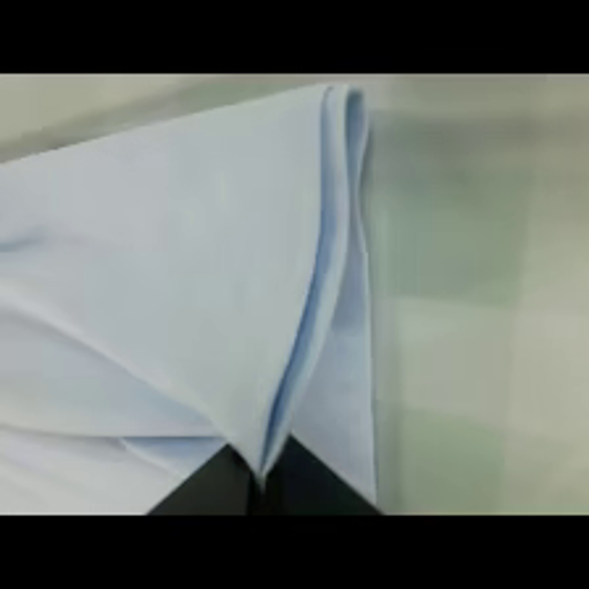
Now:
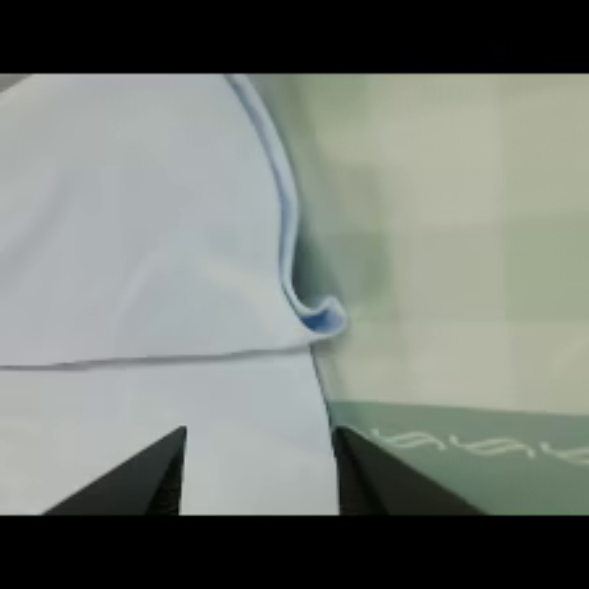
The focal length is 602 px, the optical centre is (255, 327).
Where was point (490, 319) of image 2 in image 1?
out of view
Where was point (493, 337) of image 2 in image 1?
out of view
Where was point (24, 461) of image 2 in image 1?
out of view
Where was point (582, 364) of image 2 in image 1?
out of view
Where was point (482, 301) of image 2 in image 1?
out of view
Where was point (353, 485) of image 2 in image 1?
on the gripper
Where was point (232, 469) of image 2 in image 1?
out of view
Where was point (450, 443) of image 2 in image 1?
out of view
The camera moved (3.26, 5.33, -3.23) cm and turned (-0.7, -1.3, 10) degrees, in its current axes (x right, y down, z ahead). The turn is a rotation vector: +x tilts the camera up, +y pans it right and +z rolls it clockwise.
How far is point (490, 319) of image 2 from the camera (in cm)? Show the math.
Match in image 1: out of view, so can't triangulate
Estimated depth ~ 23.1 cm
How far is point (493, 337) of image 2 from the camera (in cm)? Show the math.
Match in image 1: out of view, so can't triangulate
Estimated depth ~ 23.5 cm
